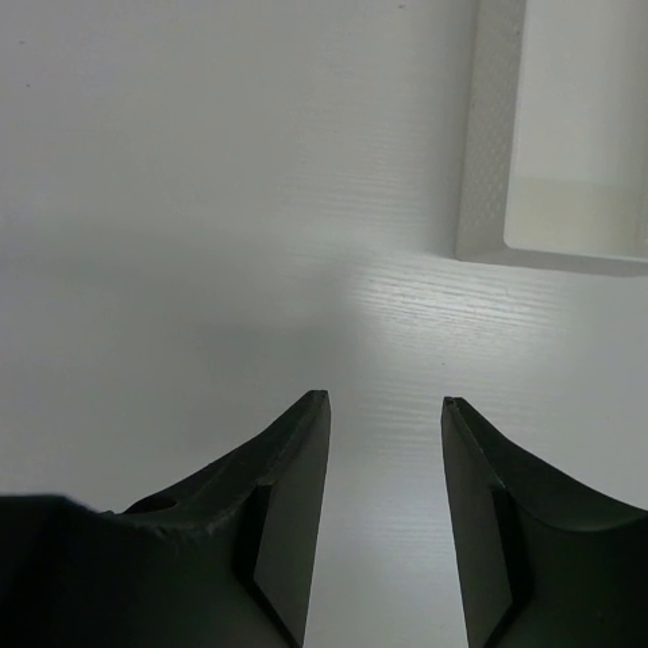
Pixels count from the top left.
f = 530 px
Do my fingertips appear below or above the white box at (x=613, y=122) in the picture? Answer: Below.
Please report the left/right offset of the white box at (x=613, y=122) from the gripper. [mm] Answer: 149 millimeters to the right.
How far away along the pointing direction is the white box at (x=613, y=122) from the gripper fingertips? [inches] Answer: 9.5 inches.
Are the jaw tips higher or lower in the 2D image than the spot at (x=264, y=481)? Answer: Higher.
